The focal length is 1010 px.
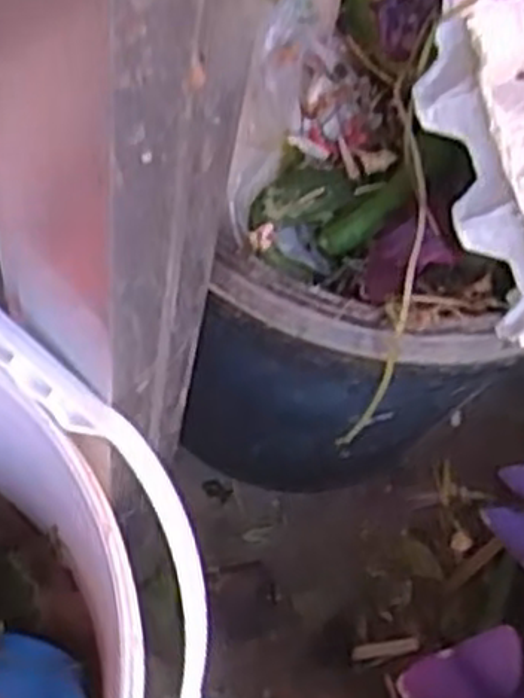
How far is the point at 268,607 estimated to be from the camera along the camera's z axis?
0.777 m

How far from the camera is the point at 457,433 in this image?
0.851 metres

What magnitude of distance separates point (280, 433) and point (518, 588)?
0.236m

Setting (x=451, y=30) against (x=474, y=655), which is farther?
(x=474, y=655)

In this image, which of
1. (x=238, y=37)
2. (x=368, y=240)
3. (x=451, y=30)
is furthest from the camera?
(x=368, y=240)

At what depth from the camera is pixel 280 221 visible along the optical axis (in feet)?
1.600

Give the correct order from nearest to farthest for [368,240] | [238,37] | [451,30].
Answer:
[238,37] → [451,30] → [368,240]

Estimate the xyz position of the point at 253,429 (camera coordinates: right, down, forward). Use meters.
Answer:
(-0.007, 0.052, 0.691)

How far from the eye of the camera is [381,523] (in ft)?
2.694

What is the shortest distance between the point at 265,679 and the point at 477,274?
0.402m

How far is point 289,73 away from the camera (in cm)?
49.5

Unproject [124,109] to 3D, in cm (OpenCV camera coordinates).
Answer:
(-2.8, -4.9, 20.3)

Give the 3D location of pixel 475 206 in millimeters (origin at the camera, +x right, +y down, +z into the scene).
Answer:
(80, -55, 396)

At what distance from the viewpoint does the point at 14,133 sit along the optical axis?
0.518m

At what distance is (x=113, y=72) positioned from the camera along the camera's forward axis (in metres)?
0.191

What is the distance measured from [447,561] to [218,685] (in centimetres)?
19.8

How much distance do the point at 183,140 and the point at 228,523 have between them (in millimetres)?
594

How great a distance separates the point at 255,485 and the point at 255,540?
4.4 centimetres

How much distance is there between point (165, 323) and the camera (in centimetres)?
32.9

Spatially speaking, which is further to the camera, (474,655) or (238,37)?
(474,655)

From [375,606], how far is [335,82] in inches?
17.19

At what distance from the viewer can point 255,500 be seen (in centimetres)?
80.9

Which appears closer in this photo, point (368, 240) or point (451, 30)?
point (451, 30)
